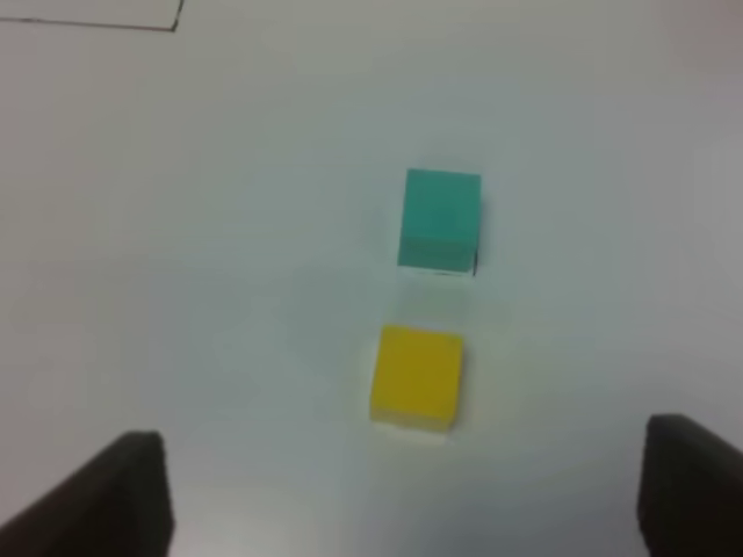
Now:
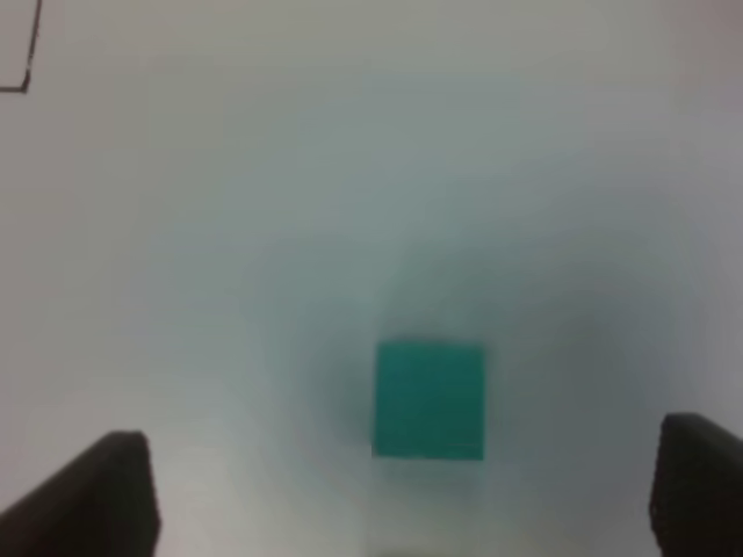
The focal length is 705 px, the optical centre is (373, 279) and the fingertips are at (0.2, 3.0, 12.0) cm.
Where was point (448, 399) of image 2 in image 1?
[454, 207]
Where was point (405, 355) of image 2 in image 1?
[426, 177]
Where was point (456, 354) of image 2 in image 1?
[461, 179]
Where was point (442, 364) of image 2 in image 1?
[451, 185]
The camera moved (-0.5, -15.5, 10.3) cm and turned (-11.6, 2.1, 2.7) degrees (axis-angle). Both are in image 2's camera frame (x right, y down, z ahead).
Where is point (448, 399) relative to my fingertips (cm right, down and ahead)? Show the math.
Same point in image 1: (454, 207)
Lens distortion: small
Corrected for the turn = (454, 207) rotated by (11.6, -2.1, -2.7) degrees = (424, 55)
Shift in y = 55 - 399 = -344 px
Pixels from centre = 55 - 279 = -224 px
Depth = (focal length * move down - pixels from centre * move ahead) / shift = (705 * (-15.5) - (-224) * 10.3) / (-344) = (-10927.5 - (-2307.2)) / (-344) = -8620.3 / (-344) = 25.1 cm
Right of the camera = (x - centre x) * depth / focal length = (448 - 373) * 25.1 / 705 = 2.7 cm
Down from the camera = (y - centre y) * depth / focal length = (399 - 279) * 25.1 / 705 = 4.3 cm
From the fingertips = (right, down, depth) - fingertips = (2.7, 4.3, 25.1) - (0.2, 3.0, 12.0) = (2.5, 1.3, 13.1) cm
Between the fingers? no
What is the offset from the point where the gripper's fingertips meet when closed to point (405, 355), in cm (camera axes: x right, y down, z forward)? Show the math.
Same point in image 1: (426, 177)
Lens distortion: small
Corrected for the turn = (426, 177) rotated by (11.6, -2.1, -2.7) degrees = (393, 23)
Shift in y = 23 - 355 = -332 px
Pixels from centre = 23 - 279 = -256 px
Depth = (focal length * move down - pixels from centre * move ahead) / shift = (705 * (-15.5) - (-256) * 10.3) / (-332) = (-10927.5 - (-2636.8)) / (-332) = -8290.7 / (-332) = 25.0 cm
Right of the camera = (x - centre x) * depth / focal length = (405 - 373) * 25.0 / 705 = 1.1 cm
Down from the camera = (y - centre y) * depth / focal length = (355 - 279) * 25.0 / 705 = 2.7 cm
From the fingertips = (right, down, depth) - fingertips = (1.1, 2.7, 25.0) - (0.2, 3.0, 12.0) = (0.9, -0.3, 13.0) cm
Between the fingers? no
